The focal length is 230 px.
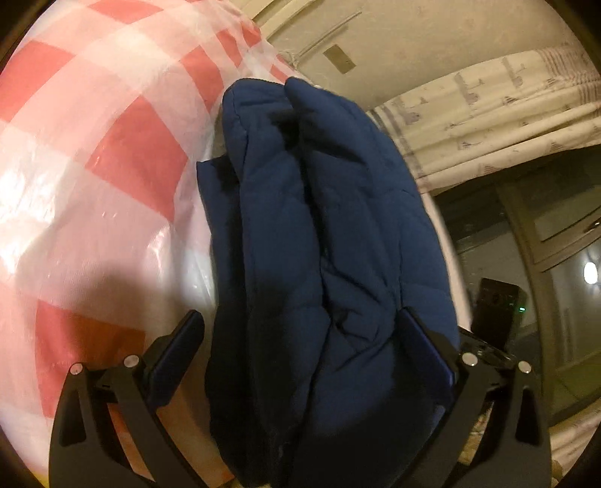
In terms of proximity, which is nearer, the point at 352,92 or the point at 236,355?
the point at 236,355

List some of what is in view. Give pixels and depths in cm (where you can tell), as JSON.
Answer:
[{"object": "navy padded jacket", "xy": [339, 226], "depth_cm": 11.8}, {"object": "patterned curtain", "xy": [489, 105]}, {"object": "red-and-white checked bed cover", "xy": [94, 151]}]

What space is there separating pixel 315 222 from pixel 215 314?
0.081 metres

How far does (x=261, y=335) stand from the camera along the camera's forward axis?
0.330 ft

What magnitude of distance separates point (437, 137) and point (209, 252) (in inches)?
42.31

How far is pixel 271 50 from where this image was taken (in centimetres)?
34.6

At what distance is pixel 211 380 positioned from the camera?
0.347 feet

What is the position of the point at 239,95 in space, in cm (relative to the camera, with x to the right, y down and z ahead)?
(-4.4, -11.3, 14.3)

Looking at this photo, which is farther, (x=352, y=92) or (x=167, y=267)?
(x=352, y=92)

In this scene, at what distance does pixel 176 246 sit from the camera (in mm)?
120

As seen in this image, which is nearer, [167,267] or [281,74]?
[167,267]

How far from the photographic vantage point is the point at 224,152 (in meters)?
0.168

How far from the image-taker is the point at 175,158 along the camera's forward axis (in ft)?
0.404

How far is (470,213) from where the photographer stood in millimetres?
1086

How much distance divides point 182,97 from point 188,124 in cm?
2.4

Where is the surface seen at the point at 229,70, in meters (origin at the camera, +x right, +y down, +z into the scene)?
(-0.078, -0.199, 0.196)

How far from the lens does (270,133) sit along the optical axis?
0.136 meters

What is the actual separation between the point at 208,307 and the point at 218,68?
0.734 ft
